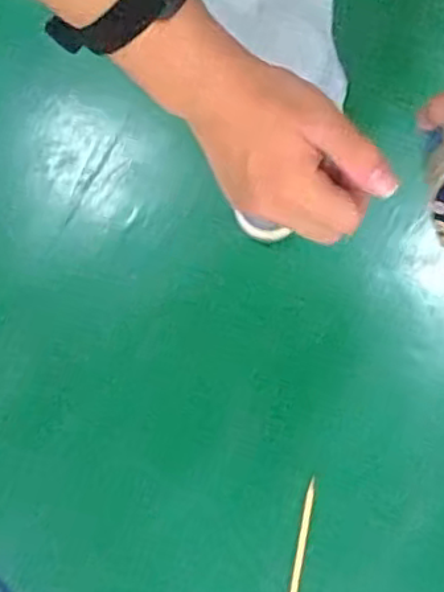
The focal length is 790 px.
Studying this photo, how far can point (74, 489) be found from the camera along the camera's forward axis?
3.535 ft

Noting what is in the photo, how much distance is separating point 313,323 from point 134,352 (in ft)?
0.802

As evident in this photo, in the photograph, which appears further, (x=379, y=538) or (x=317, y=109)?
(x=379, y=538)

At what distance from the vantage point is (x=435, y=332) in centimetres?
104.6

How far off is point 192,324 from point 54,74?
40.4 cm

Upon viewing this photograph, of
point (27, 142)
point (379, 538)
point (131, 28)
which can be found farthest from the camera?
point (27, 142)

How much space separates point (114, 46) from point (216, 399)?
2.355 ft

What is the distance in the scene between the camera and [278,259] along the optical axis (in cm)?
109.3

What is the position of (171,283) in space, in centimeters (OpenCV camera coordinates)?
(-6.8, -1.9, 110.4)

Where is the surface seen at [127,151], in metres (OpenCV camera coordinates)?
(-0.133, -0.206, 1.134)

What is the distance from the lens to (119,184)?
1.131m

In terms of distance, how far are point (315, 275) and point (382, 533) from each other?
1.116 ft

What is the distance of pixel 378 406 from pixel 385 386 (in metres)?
0.027

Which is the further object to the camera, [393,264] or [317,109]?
[393,264]

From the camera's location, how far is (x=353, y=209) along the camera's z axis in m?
0.448

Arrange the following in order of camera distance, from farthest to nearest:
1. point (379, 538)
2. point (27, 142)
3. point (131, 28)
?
point (27, 142)
point (379, 538)
point (131, 28)

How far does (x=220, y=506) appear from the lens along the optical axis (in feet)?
3.405

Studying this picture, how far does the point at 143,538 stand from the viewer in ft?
3.456

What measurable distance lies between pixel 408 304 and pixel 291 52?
42.7cm

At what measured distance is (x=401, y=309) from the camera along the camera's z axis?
1050 mm

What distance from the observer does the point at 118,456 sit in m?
1.084

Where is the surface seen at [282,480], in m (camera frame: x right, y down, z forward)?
(0.078, 0.230, 1.025)
